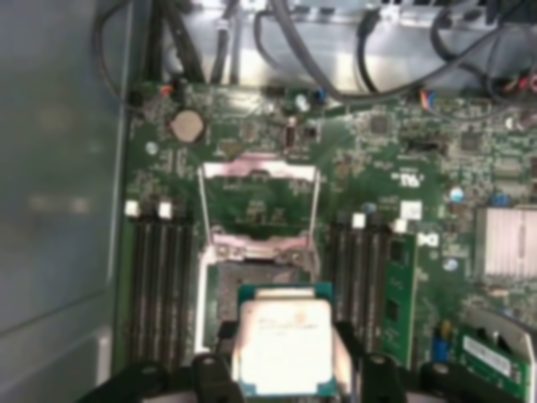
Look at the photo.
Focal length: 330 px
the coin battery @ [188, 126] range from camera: 0.21 meters
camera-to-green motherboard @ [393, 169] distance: 0.21 meters
